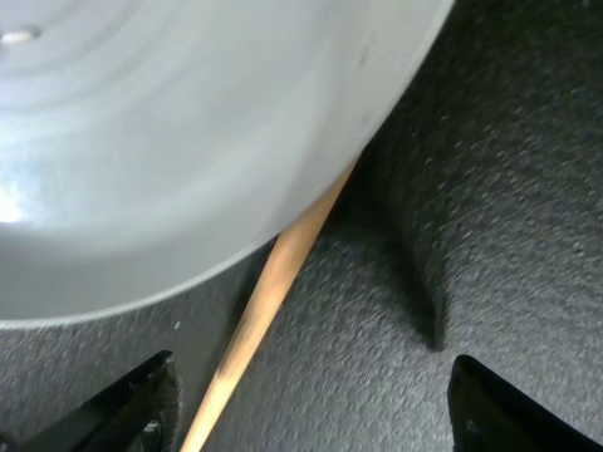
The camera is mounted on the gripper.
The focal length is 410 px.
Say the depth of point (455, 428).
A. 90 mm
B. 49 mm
A
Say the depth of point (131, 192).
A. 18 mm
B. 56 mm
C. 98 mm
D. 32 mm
C
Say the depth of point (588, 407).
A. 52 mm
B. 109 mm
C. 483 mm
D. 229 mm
B
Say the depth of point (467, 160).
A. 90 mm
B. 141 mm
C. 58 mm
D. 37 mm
A
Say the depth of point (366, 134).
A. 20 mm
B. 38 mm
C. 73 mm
C
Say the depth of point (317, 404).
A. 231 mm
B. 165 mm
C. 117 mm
C
